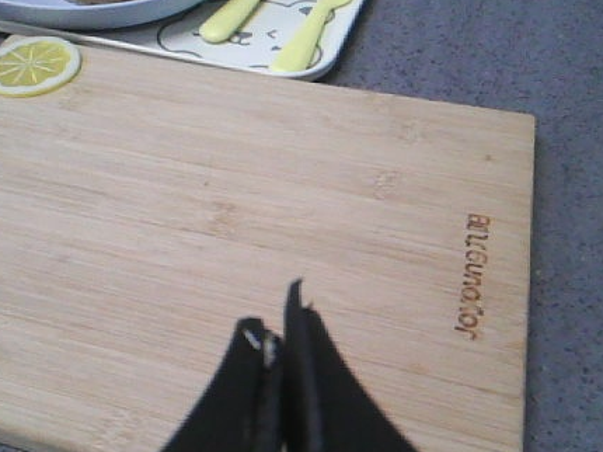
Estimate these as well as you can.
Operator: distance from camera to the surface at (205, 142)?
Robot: Depth: 0.37 metres.
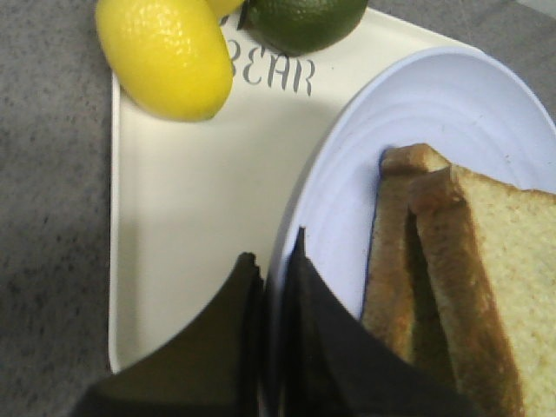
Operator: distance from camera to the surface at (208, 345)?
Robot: Depth: 0.07 metres.
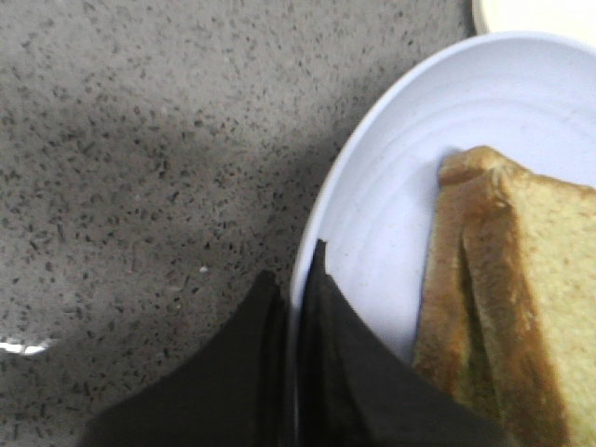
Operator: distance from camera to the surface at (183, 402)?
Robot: Depth: 0.06 metres.
